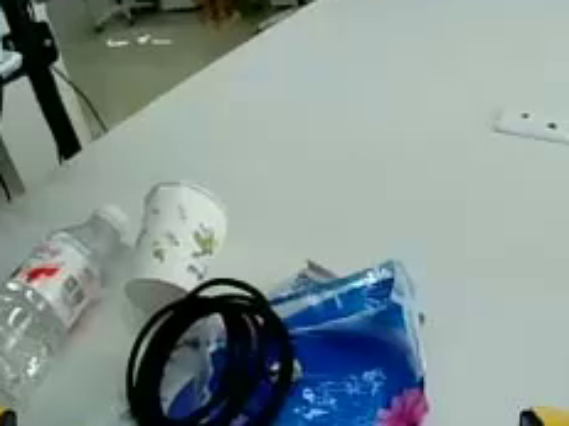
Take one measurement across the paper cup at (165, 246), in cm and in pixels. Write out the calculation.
Real span ≈ 5.3 cm
Opposite edges: (138, 240), (213, 257)
Span in pixels = √((213 − 138)² + (257 − 240)²) = 77 px
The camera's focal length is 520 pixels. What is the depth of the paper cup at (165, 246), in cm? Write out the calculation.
Distance from the camera = focal length × real span / span in pixels = 520 × 5.3 / 77 = 35.8 cm
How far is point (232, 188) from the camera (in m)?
0.50
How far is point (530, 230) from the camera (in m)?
0.36
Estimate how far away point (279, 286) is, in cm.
36.3
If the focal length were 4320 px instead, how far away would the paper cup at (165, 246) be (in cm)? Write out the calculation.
Distance from the camera = focal length × real span / span in pixels = 4320 × 5.3 / 77 = 297.4 cm
